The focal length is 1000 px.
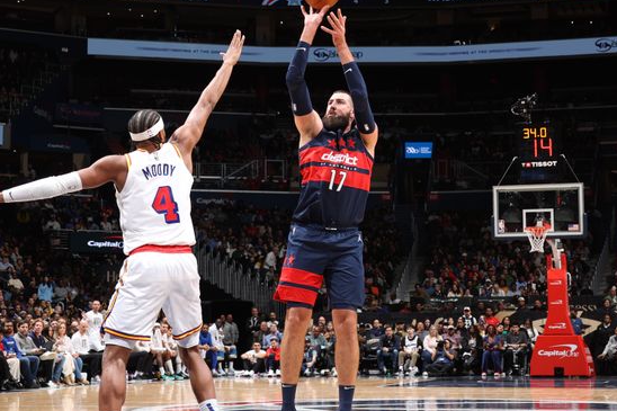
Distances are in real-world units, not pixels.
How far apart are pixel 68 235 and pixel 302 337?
2561 centimetres

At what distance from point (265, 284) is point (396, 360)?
8.06m

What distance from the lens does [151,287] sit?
18.9 ft

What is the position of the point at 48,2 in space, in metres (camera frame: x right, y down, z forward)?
(-10.09, -7.87, 38.81)

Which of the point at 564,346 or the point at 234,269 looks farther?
the point at 234,269

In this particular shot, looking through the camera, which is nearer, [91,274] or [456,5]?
[91,274]

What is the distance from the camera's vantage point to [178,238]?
5929 mm

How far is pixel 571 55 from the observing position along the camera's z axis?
37.1 metres

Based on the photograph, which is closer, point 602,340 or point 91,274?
point 602,340

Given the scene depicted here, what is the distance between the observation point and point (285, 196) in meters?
35.9

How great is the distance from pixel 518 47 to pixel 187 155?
33107mm

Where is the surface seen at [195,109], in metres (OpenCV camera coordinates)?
(-0.73, -0.62, 6.46)

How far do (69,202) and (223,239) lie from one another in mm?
5476

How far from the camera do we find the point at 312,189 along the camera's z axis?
260 inches

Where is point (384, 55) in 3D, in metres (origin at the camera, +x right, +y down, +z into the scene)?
(2.92, -5.76, 38.42)

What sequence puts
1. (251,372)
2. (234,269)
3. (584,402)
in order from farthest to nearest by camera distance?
(234,269) → (251,372) → (584,402)

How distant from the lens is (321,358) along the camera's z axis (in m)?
24.0

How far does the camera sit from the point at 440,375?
22499mm

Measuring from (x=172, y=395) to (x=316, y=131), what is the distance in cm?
952

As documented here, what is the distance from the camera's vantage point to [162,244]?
231 inches

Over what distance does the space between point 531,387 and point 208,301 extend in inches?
610

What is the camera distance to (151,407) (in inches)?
496

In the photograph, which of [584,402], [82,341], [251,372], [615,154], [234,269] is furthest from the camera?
[615,154]
